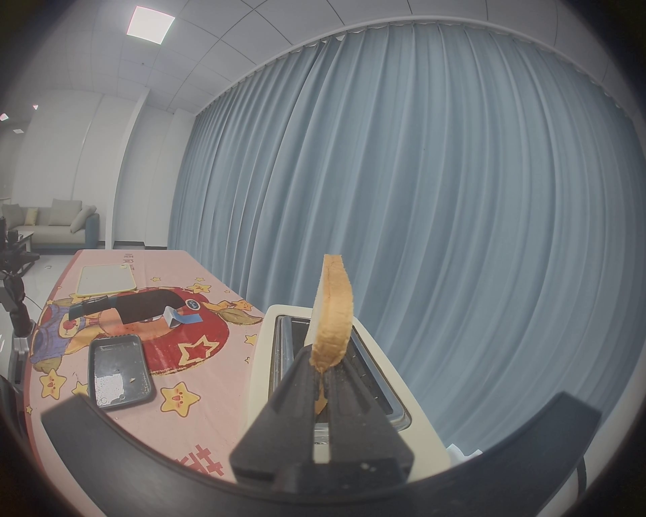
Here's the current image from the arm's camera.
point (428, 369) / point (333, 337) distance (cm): 94
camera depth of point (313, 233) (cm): 96
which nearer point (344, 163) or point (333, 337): point (333, 337)
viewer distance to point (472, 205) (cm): 58
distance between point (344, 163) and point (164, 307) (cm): 97
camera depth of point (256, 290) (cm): 121
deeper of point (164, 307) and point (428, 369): point (428, 369)
